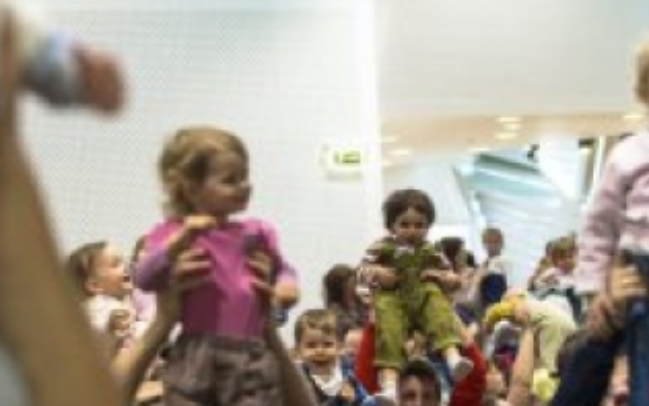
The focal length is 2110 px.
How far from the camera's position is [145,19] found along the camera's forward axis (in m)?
18.2

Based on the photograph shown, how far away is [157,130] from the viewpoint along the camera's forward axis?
18.0 meters

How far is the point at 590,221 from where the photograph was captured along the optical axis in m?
5.16

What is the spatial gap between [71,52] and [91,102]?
0.19ft

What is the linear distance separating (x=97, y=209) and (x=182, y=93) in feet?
4.17

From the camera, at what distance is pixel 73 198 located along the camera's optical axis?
17.6m

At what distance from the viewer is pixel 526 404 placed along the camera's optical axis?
11.5 metres

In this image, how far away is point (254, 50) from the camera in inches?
722

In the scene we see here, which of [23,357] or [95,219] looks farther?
[95,219]

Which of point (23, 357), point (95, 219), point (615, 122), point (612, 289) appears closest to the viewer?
point (23, 357)

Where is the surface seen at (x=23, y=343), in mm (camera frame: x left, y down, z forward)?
(305, 142, 2144)

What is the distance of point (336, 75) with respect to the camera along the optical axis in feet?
61.0

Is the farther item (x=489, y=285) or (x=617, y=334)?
(x=489, y=285)

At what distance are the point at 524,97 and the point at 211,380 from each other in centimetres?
1563

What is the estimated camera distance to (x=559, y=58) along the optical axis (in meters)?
20.3

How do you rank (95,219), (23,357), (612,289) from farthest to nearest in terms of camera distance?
(95,219), (612,289), (23,357)

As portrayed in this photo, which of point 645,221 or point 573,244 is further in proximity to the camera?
point 573,244

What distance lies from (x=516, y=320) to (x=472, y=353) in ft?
15.5

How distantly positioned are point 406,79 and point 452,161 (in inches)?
702

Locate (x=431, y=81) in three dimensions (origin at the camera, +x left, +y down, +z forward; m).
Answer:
(-1.02, -1.15, 20.05)

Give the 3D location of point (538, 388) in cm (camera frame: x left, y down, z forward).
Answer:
(-116, 101, 1139)

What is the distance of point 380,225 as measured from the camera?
59.9 feet

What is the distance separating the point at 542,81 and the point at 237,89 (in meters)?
3.52
